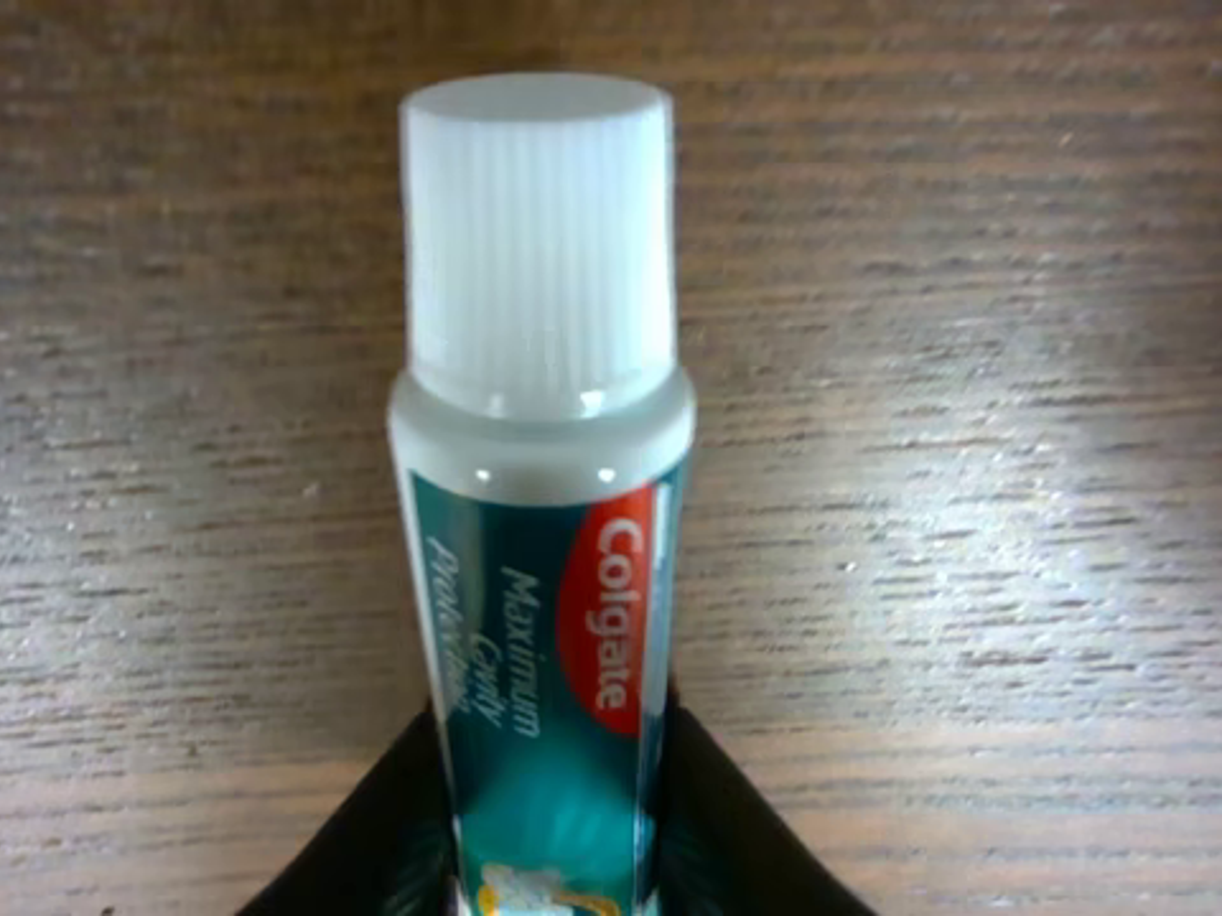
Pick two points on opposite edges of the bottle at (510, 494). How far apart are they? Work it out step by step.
Physical span ≈ 2.2 cm
Edges: (400, 494), (681, 494)
Span in the image = 681 − 400 = 281 px
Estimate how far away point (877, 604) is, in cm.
8.9
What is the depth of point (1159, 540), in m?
0.085
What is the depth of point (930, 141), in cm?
6.5
